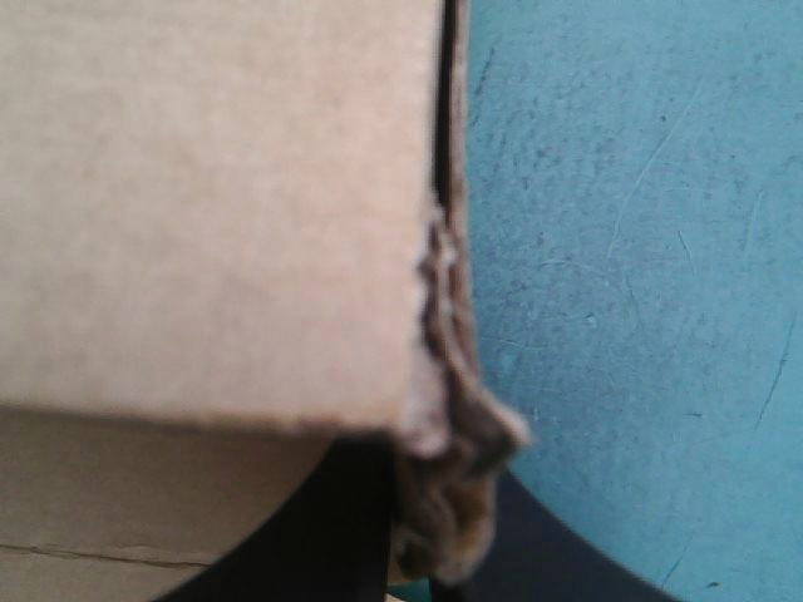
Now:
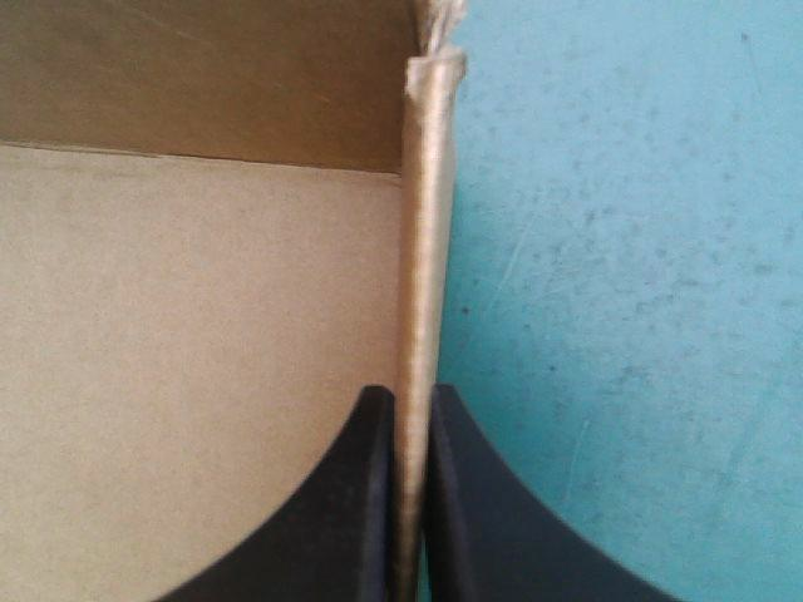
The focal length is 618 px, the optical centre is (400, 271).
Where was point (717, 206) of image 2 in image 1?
out of view
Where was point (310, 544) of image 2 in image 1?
on the gripper
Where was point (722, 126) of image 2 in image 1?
out of view
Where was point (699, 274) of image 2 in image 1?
out of view
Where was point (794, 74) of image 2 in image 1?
out of view
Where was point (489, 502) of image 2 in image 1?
on the gripper
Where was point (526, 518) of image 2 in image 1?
on the gripper
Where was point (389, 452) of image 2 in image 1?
on the gripper
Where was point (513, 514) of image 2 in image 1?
on the gripper
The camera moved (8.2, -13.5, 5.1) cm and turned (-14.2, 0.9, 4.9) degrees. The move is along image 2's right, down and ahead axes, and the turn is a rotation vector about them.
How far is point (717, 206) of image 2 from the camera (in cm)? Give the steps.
Same point in image 1: out of view, so can't triangulate
Estimated depth ≈ 17.1 cm
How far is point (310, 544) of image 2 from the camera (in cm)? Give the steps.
Same point in image 1: it moves with the camera, so can't triangulate
Estimated depth ≈ 7.0 cm
